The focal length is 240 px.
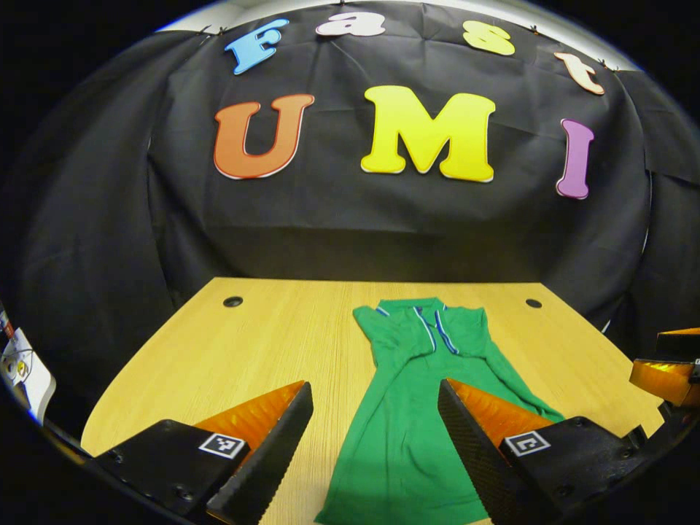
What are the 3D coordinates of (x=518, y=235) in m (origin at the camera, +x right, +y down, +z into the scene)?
(0.448, -0.088, 0.507)

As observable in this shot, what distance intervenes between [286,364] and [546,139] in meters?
0.876

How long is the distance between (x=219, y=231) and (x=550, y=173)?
0.943m

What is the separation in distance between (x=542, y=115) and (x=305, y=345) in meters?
0.898

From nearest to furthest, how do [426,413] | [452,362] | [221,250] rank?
1. [426,413]
2. [452,362]
3. [221,250]

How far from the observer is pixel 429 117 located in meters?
0.423

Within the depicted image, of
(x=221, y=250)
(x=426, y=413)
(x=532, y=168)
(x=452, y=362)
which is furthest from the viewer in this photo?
(x=221, y=250)

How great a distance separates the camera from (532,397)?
0.223m

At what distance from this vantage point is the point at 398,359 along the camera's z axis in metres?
0.378

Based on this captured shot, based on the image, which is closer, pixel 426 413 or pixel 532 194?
pixel 426 413

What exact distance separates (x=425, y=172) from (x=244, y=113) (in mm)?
513

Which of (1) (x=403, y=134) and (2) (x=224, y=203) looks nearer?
(1) (x=403, y=134)

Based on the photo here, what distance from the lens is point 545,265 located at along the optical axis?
52.4 centimetres

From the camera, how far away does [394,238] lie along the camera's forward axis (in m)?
0.561

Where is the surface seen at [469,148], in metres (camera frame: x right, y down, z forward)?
(0.271, -0.312, 0.438)

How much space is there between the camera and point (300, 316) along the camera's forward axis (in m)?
0.526

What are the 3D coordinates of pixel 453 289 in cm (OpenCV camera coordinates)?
(28.3, 8.4, 59.5)

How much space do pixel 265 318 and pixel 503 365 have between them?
1.708ft

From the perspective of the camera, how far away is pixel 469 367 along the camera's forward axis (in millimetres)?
336

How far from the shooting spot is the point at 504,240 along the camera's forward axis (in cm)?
52.4

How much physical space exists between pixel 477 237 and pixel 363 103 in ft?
1.566

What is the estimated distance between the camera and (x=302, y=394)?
0.353 ft

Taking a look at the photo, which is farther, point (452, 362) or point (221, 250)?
point (221, 250)
